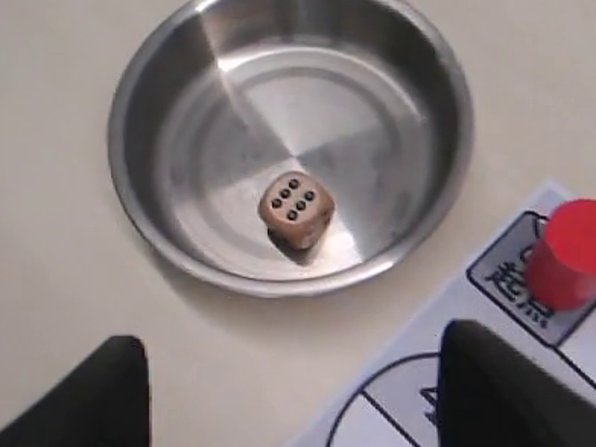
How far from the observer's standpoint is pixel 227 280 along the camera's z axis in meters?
0.338

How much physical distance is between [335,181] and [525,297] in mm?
110

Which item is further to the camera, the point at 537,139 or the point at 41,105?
the point at 41,105

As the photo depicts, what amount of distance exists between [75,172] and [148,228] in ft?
0.289

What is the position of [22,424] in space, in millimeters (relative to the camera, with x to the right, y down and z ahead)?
(-32, 23, 87)

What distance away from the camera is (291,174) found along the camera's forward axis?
14.63 inches

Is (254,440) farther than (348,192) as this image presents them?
No

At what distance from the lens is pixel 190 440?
355mm

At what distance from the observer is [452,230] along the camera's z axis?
38.4 cm

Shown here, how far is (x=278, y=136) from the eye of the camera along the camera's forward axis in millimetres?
411

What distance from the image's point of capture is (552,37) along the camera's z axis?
422 mm

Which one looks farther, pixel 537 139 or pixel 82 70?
pixel 82 70

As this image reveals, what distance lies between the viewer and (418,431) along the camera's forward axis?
349mm

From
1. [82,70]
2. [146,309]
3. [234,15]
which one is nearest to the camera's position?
[146,309]

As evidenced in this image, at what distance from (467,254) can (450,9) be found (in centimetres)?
14.9

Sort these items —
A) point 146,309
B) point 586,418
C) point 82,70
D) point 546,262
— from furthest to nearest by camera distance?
1. point 82,70
2. point 146,309
3. point 546,262
4. point 586,418

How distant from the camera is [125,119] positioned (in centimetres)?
37.7

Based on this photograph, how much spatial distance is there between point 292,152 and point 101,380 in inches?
12.42

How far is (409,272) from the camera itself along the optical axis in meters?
0.377

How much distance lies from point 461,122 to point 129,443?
0.933ft

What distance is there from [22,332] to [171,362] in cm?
8.1

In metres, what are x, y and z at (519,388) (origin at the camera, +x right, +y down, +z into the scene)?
(0.027, 0.020, 0.094)

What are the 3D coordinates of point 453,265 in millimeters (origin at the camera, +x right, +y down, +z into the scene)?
(77, 21, 377)
